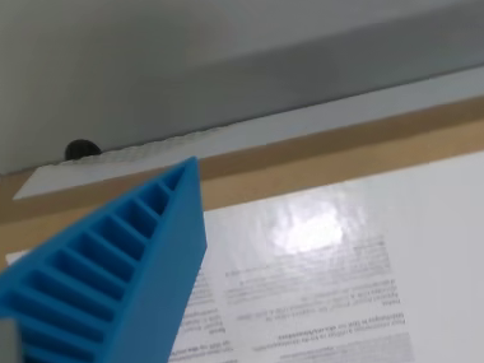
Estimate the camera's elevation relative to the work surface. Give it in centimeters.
34.2 centimeters.

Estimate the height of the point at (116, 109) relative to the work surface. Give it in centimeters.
0.0 centimeters.

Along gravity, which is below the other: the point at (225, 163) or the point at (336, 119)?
The point at (336, 119).

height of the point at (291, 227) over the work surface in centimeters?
6.0 centimeters.

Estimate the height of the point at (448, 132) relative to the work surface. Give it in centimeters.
5.9 centimeters.

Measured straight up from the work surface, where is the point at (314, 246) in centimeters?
6.1 centimeters.

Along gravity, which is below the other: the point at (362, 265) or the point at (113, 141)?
The point at (113, 141).

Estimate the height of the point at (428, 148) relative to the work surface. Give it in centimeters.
5.9 centimeters.

